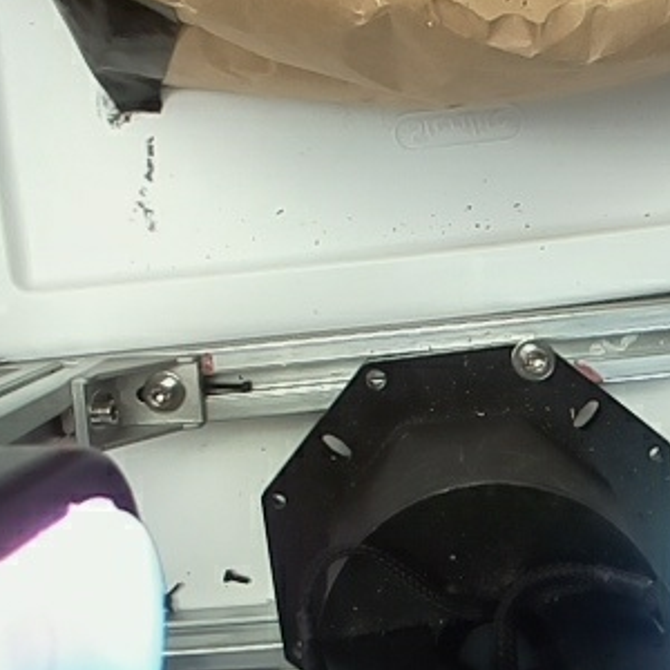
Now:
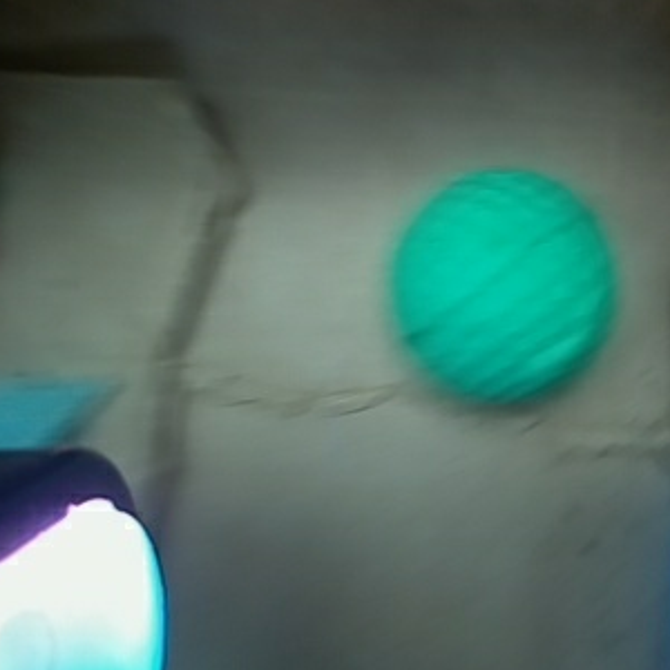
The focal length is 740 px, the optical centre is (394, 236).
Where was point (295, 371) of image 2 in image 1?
out of view
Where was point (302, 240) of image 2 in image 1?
out of view
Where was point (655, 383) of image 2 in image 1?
out of view
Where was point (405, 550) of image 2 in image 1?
out of view
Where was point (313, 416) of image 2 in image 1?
out of view
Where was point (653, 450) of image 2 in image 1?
out of view
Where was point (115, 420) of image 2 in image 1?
out of view
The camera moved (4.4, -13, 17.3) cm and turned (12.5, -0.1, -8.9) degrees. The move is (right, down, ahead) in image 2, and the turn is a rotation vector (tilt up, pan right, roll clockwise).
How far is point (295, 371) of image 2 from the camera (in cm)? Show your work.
Match in image 1: out of view, so can't triangulate
Depth ~ 15.7 cm
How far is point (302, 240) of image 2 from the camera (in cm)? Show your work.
Match in image 1: out of view, so can't triangulate
Depth ~ 16.4 cm
